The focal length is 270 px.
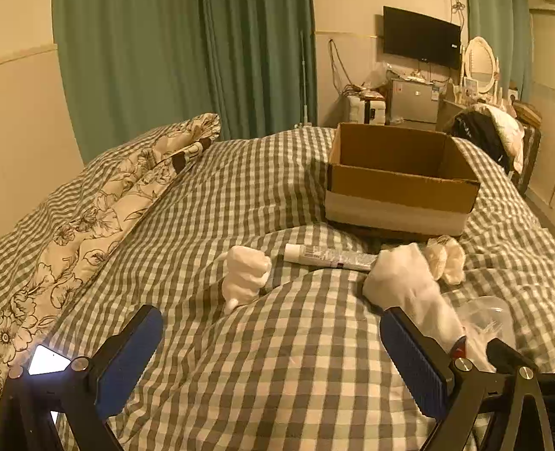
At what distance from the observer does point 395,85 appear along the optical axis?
1.537 m

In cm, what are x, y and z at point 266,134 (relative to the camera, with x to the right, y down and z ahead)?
(-10.0, -82.3, 229.5)

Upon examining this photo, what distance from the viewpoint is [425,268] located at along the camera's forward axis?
222 mm

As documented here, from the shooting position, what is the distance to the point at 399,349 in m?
0.084

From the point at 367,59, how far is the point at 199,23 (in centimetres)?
142.0

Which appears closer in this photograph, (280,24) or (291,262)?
(291,262)

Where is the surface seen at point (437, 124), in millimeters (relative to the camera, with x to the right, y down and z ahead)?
(1285, -822, 1736)

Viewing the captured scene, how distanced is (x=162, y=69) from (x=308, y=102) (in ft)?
4.161

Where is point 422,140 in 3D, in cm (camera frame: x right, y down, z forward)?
(26.7, -15.7, 41.5)

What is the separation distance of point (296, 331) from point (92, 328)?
300mm

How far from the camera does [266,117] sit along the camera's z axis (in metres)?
2.206

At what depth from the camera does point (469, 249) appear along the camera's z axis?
296 mm

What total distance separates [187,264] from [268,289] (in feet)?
0.492

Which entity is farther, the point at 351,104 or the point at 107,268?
the point at 351,104

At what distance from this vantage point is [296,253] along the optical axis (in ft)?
0.906

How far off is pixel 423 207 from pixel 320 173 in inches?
8.21

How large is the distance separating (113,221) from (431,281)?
0.471 meters

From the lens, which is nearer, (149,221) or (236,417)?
(236,417)

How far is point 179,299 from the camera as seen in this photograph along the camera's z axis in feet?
1.052

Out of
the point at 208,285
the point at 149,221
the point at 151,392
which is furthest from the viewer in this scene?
the point at 149,221

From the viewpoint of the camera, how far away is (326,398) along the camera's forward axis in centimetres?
13.5

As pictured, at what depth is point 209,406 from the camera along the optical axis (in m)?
0.151

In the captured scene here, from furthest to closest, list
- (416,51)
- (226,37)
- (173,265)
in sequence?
(226,37)
(416,51)
(173,265)
